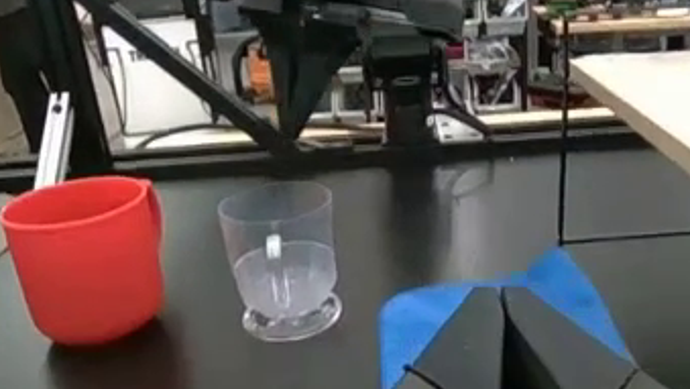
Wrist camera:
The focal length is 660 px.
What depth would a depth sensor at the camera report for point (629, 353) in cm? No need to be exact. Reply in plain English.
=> It's 37 cm away.
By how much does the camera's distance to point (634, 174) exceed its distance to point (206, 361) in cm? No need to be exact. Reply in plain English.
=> 21 cm, approximately.
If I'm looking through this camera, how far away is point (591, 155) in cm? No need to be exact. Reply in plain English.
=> Around 70 cm.
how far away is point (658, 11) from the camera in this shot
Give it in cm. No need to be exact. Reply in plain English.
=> Somewhere near 227 cm.
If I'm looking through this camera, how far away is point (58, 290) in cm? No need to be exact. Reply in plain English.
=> That's 43 cm.
